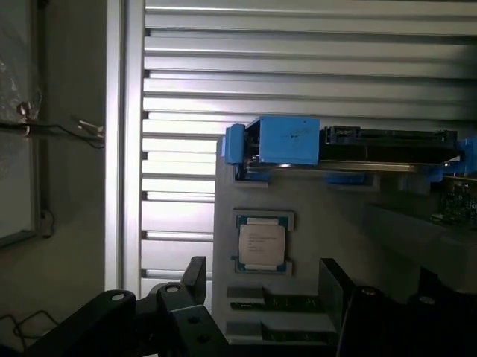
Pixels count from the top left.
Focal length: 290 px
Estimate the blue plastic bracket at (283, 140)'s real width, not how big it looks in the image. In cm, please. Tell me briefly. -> 2.5 cm or so.
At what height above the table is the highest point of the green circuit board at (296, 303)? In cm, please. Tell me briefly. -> It reaches 1.8 cm.
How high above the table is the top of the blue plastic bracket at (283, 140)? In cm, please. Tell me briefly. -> Its top is 15.9 cm up.
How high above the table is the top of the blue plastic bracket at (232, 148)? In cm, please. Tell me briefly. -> It reaches 16.4 cm.
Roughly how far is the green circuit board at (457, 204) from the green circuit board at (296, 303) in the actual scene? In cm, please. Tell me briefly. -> Close to 16.2 cm.
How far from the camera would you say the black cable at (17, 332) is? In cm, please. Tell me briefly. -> Maybe 118.3 cm.
